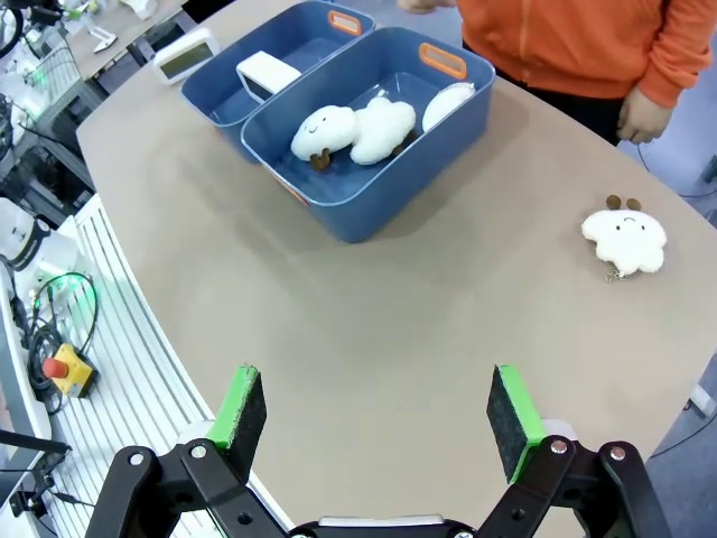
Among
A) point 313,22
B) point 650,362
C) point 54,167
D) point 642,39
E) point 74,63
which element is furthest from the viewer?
point 54,167

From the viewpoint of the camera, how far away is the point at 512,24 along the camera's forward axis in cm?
49.1

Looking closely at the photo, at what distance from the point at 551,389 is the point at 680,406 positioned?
15.6cm

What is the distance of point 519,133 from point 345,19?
33.6 centimetres

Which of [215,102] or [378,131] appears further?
[215,102]

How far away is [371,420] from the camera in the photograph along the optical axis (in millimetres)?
392

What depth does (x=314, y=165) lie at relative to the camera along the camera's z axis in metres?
0.50

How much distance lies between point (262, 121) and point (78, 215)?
70.7 centimetres

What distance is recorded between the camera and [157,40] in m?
1.93

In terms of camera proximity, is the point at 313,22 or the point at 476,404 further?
the point at 313,22

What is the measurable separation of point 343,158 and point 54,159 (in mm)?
2525

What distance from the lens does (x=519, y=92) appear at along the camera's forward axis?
1.703 feet

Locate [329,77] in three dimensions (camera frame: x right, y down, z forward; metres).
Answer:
(-0.040, -0.269, 0.507)

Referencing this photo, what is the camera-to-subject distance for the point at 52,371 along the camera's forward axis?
0.57 metres

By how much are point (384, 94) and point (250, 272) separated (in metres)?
0.32

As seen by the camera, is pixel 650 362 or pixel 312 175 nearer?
pixel 650 362

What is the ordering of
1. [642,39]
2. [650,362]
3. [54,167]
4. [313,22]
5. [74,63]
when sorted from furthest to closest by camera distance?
[54,167] → [74,63] → [313,22] → [642,39] → [650,362]

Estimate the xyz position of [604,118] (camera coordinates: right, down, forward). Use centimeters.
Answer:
(43.2, -27.9, 58.9)

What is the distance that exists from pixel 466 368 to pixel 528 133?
0.32m

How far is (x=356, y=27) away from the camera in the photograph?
0.56 m

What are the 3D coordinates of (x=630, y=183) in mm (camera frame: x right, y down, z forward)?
(344, -118, 428)

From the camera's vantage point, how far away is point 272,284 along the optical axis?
47.9 cm

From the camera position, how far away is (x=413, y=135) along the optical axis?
514 mm
